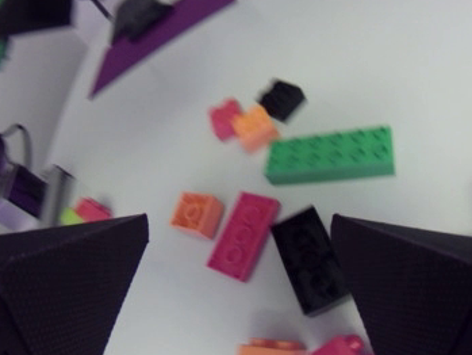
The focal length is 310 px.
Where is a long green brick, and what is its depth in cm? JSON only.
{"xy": [330, 155], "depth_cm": 20.8}
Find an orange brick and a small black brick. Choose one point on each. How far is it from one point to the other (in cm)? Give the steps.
Orange brick: pixel (198, 213), depth: about 23.4 cm
Small black brick: pixel (283, 98), depth: about 26.9 cm
Gap across the image: about 11.8 cm
Depth gap = 26.9 - 23.4 = 3.5 cm
Straight-line distance = sqrt(gap across the image^2 + depth gap^2) = sqrt(11.8^2 + 3.5^2) = 12.3 cm
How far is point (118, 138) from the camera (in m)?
0.408
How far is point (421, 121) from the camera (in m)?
0.210
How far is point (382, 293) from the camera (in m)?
0.072
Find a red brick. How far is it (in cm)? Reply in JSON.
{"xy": [244, 236], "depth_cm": 21.0}
